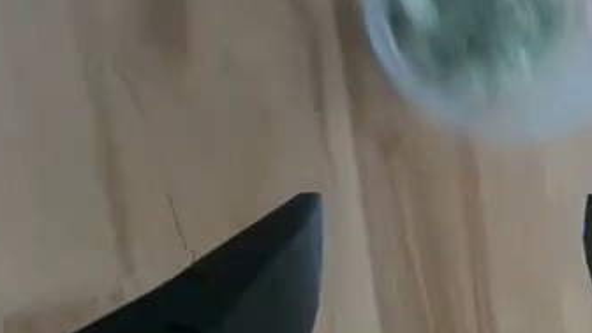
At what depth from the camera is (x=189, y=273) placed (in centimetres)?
7.9

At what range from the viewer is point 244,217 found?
0.754 ft

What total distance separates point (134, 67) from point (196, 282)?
16.2 centimetres

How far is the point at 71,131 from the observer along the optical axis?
21.9cm

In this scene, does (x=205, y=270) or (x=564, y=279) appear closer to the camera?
(x=205, y=270)

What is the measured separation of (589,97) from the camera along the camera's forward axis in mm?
252

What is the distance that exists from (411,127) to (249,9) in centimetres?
8.1

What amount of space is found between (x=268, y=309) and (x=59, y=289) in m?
0.16

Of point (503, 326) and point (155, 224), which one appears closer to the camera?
point (155, 224)

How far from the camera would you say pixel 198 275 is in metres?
0.08

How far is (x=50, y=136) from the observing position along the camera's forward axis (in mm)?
218

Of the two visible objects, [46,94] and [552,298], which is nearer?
[46,94]

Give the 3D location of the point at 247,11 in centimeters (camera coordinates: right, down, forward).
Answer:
(-1.8, -6.1, 22.7)

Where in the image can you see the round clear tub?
[584,88]

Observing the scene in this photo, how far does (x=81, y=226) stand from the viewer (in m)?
0.22

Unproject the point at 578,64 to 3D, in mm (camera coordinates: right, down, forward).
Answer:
(134, -48, 251)

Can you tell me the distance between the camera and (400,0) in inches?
9.29

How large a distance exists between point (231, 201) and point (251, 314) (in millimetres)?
157
